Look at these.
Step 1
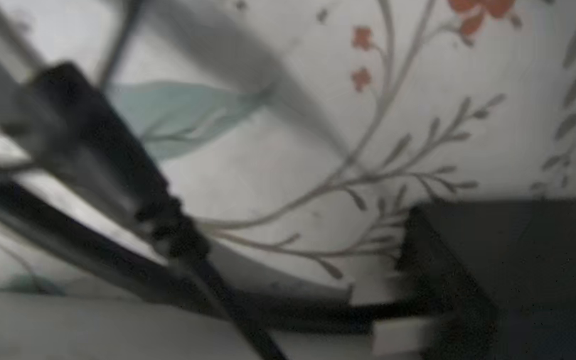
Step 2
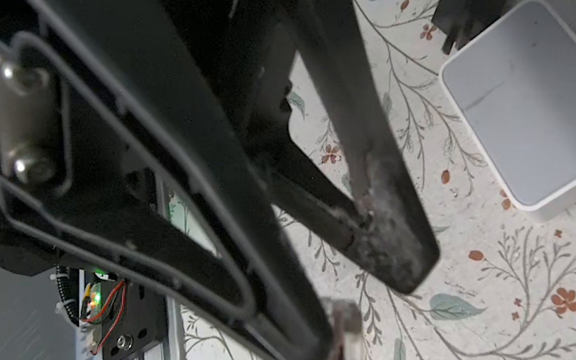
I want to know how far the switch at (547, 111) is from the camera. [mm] The camera is 231 millimeters from the switch at (547, 111).
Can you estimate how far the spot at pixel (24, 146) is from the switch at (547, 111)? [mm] They're about 226 millimeters apart.
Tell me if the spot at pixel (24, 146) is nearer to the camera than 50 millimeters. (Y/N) N
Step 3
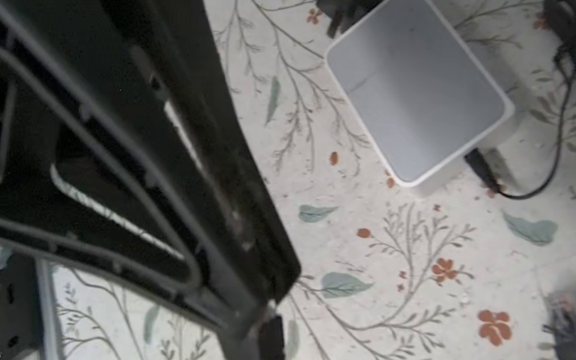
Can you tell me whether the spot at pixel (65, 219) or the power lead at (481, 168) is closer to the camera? The spot at pixel (65, 219), I think.
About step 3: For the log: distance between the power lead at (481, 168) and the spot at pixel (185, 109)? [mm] Roughly 175 millimeters.
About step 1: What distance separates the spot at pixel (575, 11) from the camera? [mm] The camera is 88 millimeters from the spot at pixel (575, 11).
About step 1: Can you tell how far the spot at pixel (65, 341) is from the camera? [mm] Looks like 85 millimeters.
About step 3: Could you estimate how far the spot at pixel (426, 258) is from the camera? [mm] Depth: 249 millimeters.
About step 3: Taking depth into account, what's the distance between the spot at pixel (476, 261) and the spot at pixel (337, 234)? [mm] I get 81 millimeters.
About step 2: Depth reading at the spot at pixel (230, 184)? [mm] It's about 76 millimeters away.
